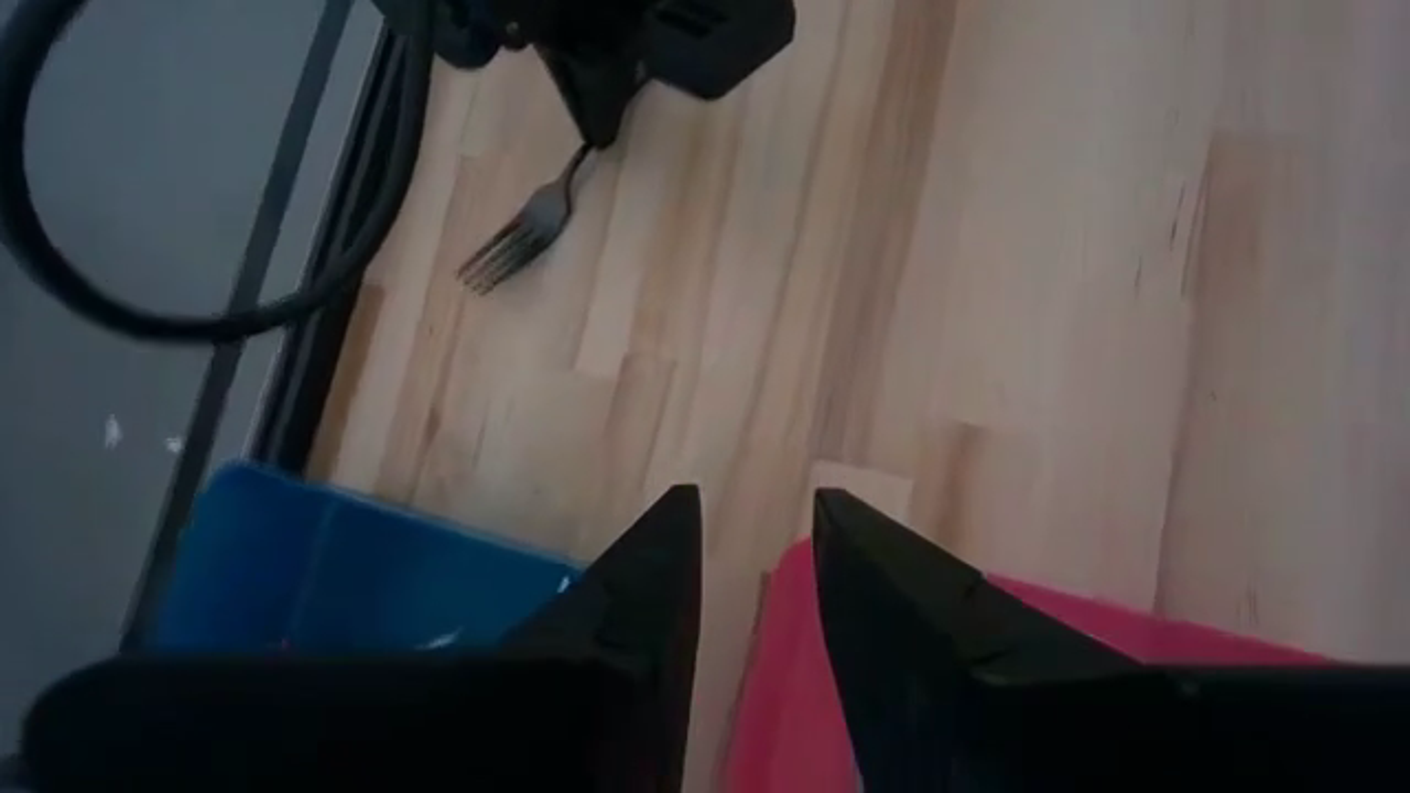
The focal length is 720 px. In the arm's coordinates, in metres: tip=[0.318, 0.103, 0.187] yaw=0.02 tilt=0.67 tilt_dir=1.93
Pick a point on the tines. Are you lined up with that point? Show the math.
Tines: pixel (503, 263)
Going straight down, the gripper lands at: (860, 577)
Gap right in the picture ≈ -0.166 m
Gap up in the picture ≈ 0.154 m
Picture right, in the arm's axes = (cos(yaw), sin(yaw)) = (cos(0.02), sin(0.02)) = (1.000, 0.020)
Picture up, in the arm's axes = (-sin(yaw), cos(yaw)) = (-0.020, 1.000)
Move = gap right * picture right + gap up * picture up = -0.166 * (1.000, 0.020) + 0.154 * (-0.020, 1.000) = (-0.169, 0.151) m
Target = tip + move = (0.318, 0.103) + (-0.169, 0.151) = (0.149, 0.254) m
Distance to move = sqrt((-0.169)^2 + 0.151^2) = 0.227 m
Lined up (within 0.02 m)? 0.227 >= 0.02, so no
